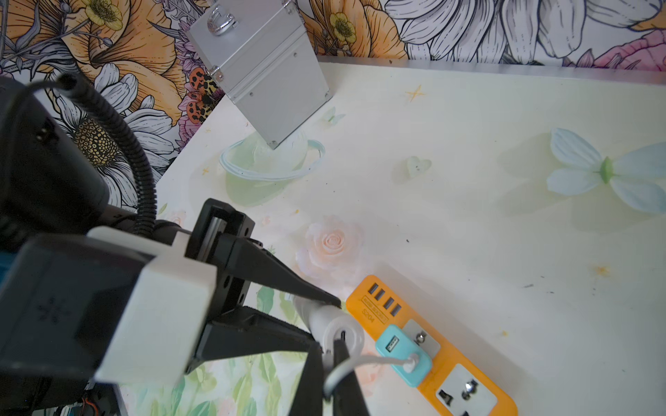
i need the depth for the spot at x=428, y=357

Roughly 18.7 cm

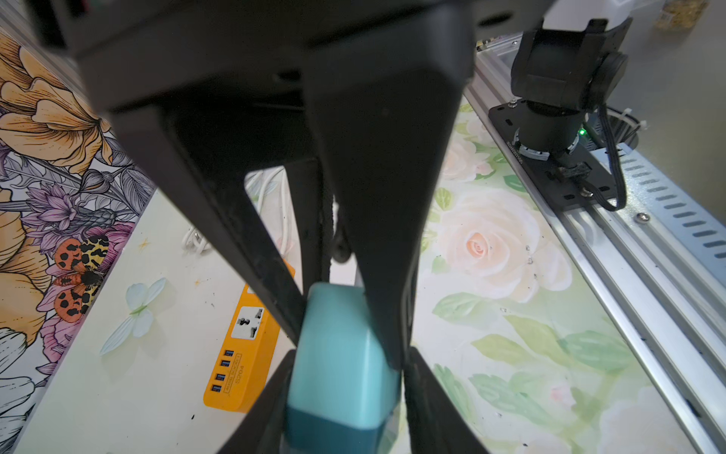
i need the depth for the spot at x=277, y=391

Roughly 7.3 cm

